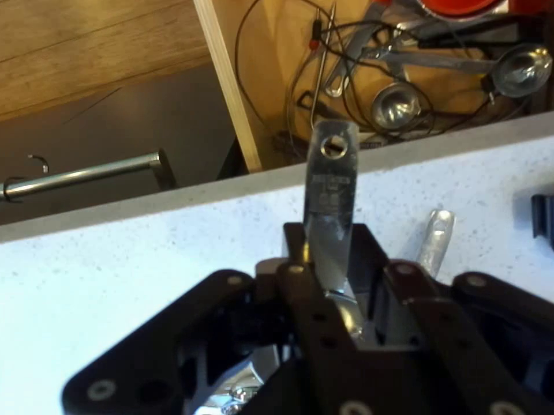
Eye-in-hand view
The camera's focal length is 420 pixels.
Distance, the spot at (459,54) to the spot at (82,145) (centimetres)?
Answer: 49.5 cm
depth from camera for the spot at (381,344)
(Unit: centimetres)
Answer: 13.2 cm
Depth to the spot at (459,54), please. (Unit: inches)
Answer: 14.6 in
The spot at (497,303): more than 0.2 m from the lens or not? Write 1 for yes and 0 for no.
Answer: 0
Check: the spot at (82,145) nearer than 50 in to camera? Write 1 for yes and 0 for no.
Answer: 1
